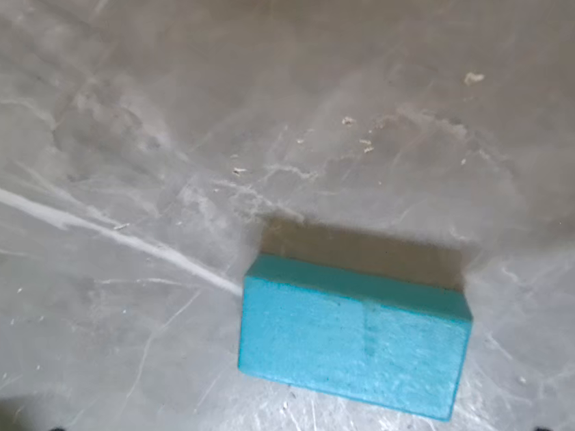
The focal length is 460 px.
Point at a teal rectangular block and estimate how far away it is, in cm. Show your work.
Position in the image: (344, 334)
Opposite edges: (242, 308), (463, 359)
Apparent span = sqrt((463 - 242)^2 + (359 - 308)^2) = 227 px
Real span ≈ 5.9 cm
Distance = focal length * real span / apparent span = 460 * 5.9 / 227 = 12.0 cm
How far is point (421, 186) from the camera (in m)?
0.125
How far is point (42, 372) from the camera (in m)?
0.167
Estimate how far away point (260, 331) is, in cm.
12.8
